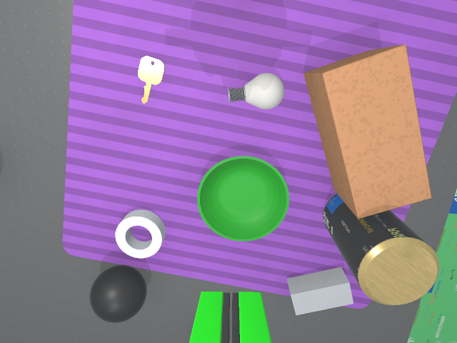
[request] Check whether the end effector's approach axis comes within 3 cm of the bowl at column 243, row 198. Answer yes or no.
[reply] No.
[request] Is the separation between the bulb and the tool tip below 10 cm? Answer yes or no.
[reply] No.
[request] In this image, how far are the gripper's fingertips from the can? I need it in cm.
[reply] 18.0
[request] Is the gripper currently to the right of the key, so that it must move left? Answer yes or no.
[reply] Yes.
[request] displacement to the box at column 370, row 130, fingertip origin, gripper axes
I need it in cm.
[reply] 11.8 to the right, 4.0 up and 16.6 forward
